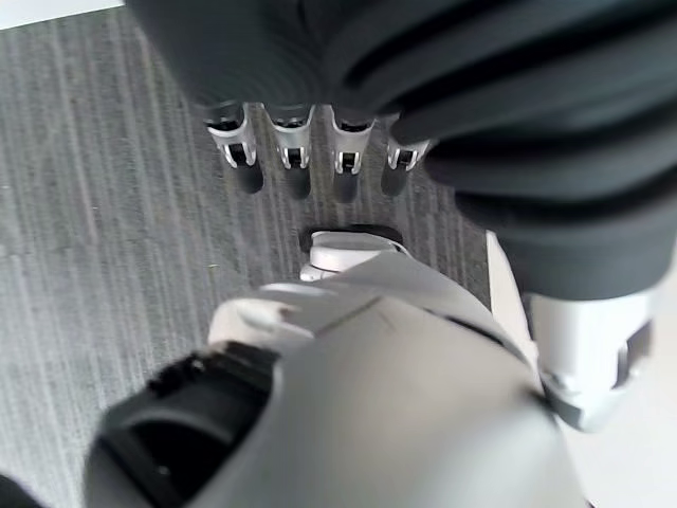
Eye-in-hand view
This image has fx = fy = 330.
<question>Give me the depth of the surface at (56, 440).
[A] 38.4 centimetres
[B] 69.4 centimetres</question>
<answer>B</answer>
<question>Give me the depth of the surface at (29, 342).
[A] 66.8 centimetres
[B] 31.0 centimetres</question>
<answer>A</answer>
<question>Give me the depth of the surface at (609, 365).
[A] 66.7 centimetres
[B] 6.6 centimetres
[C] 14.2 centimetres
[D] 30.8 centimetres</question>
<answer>B</answer>
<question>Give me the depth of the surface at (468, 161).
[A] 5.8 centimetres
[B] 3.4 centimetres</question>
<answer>A</answer>
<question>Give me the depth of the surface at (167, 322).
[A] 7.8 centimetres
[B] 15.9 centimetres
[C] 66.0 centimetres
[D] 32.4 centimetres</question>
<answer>C</answer>
